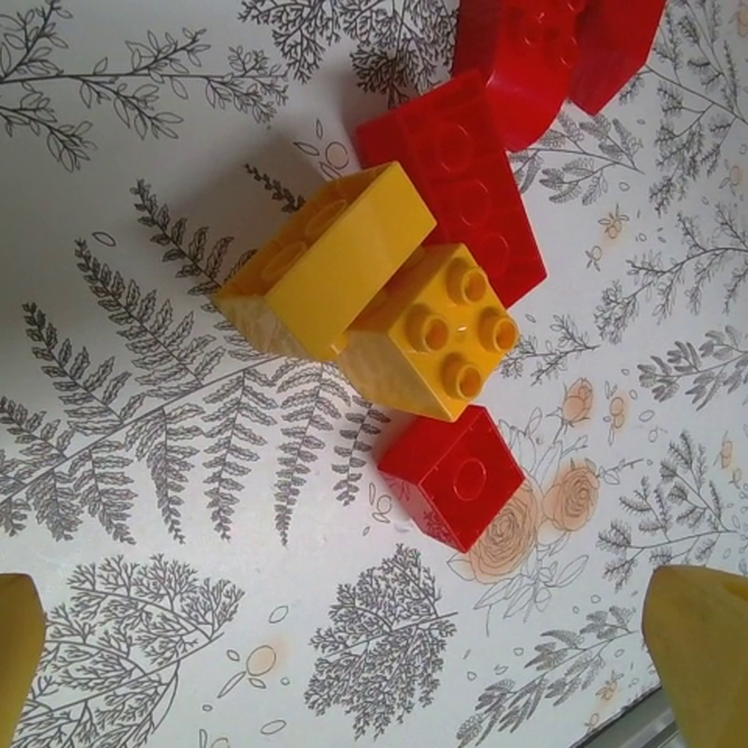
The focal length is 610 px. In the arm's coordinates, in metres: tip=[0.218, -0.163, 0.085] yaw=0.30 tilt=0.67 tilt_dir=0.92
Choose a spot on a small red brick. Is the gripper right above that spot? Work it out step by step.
Small red brick: pixel (463, 476)
Where the gripper would land: (185, 490)
Offset right in the image ≈ 0.075 m
Offset up in the image ≈ -0.002 m
Image right, in the arm's axes = (cos(yaw), sin(yaw)) = (cos(0.30), sin(0.30)) = (0.955, 0.296)
Image up, in the arm's axes = (-sin(yaw), cos(yaw)) = (-0.296, 0.955)
Move = offset right × image right + offset up × image up = 0.075 × (0.955, 0.296) + (-0.002) × (-0.296, 0.955) = (0.072, 0.020) m
Target = tip + move = (0.218, -0.163) + (0.072, 0.020) = (0.290, -0.143) m
Distance to move = √(0.072² + 0.020²) = 0.075 m
Lined up (within 0.02 m)? 0.075 ≥ 0.02, so no
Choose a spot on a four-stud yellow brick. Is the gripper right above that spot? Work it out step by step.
Four-stud yellow brick: pixel (430, 331)
Where the gripper would land: (185, 490)
Offset right in the image ≈ 0.046 m
Offset up in the image ≈ 0.040 m
Image right, in the arm's axes = (cos(yaw), sin(yaw)) = (cos(0.30), sin(0.30)) = (0.955, 0.296)
Image up, in the arm's axes = (-sin(yaw), cos(yaw)) = (-0.296, 0.955)
Move = offset right × image right + offset up × image up = 0.046 × (0.955, 0.296) + 0.040 × (-0.296, 0.955) = (0.032, 0.052) m
Target = tip + move = (0.218, -0.163) + (0.032, 0.052) = (0.250, -0.111) m
Distance to move = √(0.032² + 0.052²) = 0.061 m
Lined up (within 0.02 m)? 0.061 ≥ 0.02, so no
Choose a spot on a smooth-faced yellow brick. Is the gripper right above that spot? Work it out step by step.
Smooth-faced yellow brick: pixel (326, 256)
Where the gripper would land: (185, 490)
Offset right in the image ≈ 0.022 m
Offset up in the image ≈ 0.057 m
Image right, in the arm's axes = (cos(yaw), sin(yaw)) = (cos(0.30), sin(0.30)) = (0.955, 0.296)
Image up, in the arm's axes = (-sin(yaw), cos(yaw)) = (-0.296, 0.955)
Move = offset right × image right + offset up × image up = 0.022 × (0.955, 0.296) + 0.057 × (-0.296, 0.955) = (0.004, 0.061) m
Target = tip + move = (0.218, -0.163) + (0.004, 0.061) = (0.222, -0.102) m
Distance to move = √(0.004² + 0.061²) = 0.061 m
Lined up (within 0.02 m)? 0.061 ≥ 0.02, so no
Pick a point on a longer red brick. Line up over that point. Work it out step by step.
Longer red brick: pixel (458, 172)
Where the gripper would land: (185, 490)
Offset right in the image ≈ 0.070 m
Offset up in the image ≈ 0.082 m
Image right, in the arm's axes = (cos(yaw), sin(yaw)) = (cos(0.30), sin(0.30)) = (0.955, 0.296)
Image up, in the arm's axes = (-sin(yaw), cos(yaw)) = (-0.296, 0.955)
Move = offset right × image right + offset up × image up = 0.070 × (0.955, 0.296) + 0.082 × (-0.296, 0.955) = (0.043, 0.099) m
Target = tip + move = (0.218, -0.163) + (0.043, 0.099) = (0.261, -0.064) m
Distance to move = √(0.043² + 0.099²) = 0.108 m
Lined up before the move (within 0.02 m)? 0.108 ≥ 0.02, so no
